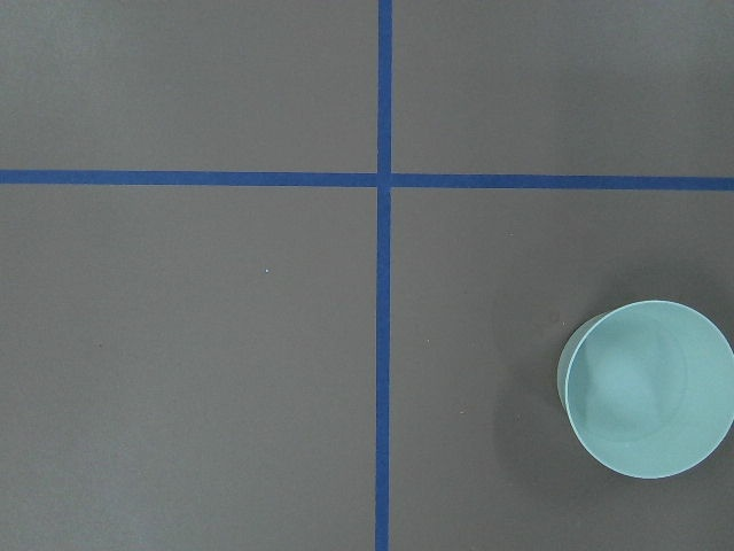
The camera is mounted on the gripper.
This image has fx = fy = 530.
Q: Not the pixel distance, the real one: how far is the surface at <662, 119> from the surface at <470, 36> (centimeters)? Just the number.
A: 16
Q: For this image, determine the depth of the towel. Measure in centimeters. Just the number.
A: Towel not visible.
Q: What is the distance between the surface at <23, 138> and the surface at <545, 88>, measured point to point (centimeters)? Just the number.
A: 39
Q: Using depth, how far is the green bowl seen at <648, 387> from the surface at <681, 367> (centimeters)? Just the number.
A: 3
